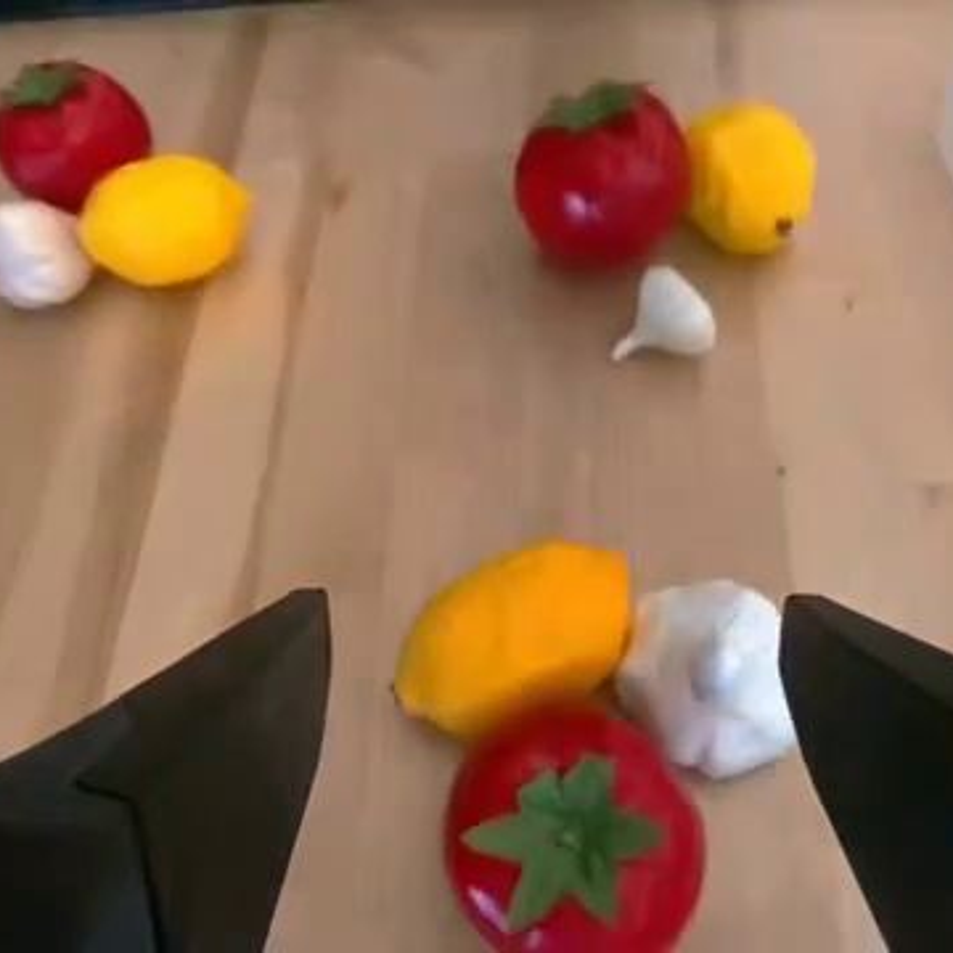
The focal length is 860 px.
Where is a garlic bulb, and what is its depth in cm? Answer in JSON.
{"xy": [716, 671], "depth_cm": 22.9}
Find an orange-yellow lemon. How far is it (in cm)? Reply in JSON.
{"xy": [512, 631], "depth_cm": 24.1}
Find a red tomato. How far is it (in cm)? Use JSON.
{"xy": [573, 827], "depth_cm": 20.0}
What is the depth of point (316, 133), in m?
0.418
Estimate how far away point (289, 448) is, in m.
0.332
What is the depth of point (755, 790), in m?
0.258
